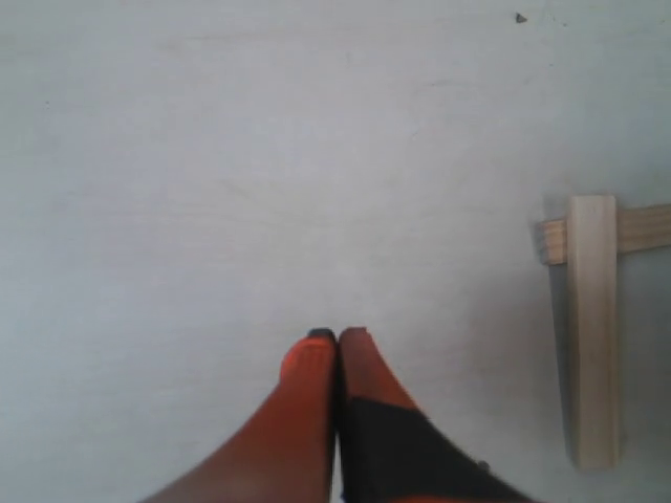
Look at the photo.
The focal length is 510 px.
1. Tell me the distance between the camera and the spot at (327, 379).
~92mm.
2. Tell me the distance between the camera and the spot at (444, 215).
~217mm.
3. Tell me the distance between the camera and the spot at (457, 474).
~65mm.
4. Tell me the distance between the camera and the spot at (417, 240).
~215mm.
5. Tell me the distance between the camera and the spot at (251, 477).
~63mm.
